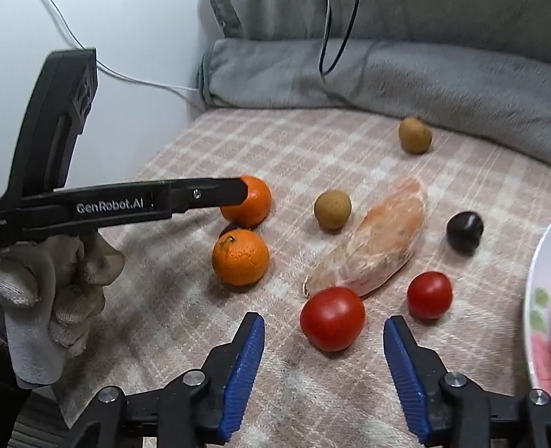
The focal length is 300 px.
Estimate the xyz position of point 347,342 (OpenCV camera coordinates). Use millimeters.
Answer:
(34, 57, 133)

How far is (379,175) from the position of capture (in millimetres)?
220

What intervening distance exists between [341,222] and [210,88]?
323 millimetres

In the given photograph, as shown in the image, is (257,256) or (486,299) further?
(257,256)

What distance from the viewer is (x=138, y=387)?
0.539 ft

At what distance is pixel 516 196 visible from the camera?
0.162 meters

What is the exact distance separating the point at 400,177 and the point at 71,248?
0.220m

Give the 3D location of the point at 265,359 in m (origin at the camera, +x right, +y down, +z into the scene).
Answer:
(-0.007, 0.074, 0.152)

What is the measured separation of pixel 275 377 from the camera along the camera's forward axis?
0.471ft

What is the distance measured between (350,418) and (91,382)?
19.5 cm

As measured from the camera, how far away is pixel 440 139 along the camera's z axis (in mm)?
226

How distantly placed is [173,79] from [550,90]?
0.467m

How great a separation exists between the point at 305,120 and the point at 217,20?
253 mm

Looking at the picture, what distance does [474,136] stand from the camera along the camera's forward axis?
0.215 m

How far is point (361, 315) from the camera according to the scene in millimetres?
134

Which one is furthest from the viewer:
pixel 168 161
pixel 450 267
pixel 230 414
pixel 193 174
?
pixel 168 161

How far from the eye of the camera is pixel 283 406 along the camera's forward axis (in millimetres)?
132

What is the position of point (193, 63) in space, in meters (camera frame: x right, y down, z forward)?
(-0.137, -0.253, 0.414)

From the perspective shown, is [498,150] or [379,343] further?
[498,150]

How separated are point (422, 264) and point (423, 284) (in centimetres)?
3.1

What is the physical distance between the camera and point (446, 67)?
0.663 feet

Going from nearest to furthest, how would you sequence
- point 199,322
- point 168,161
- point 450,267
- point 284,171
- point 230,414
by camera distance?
1. point 230,414
2. point 450,267
3. point 199,322
4. point 284,171
5. point 168,161

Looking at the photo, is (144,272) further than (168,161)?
No
